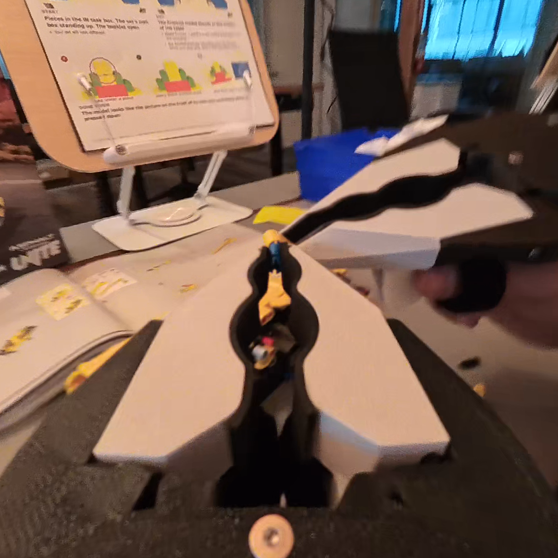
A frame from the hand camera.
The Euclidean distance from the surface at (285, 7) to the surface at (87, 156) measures 5023 mm.
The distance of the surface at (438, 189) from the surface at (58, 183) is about 4107 mm.
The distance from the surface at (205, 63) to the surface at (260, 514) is 579 mm.
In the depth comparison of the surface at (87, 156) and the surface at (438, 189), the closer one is the surface at (438, 189).
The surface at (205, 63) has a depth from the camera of 515 mm.
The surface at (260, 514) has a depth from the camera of 53 mm.
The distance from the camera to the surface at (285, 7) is 4385 mm.
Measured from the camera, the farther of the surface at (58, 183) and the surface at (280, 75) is the surface at (280, 75).
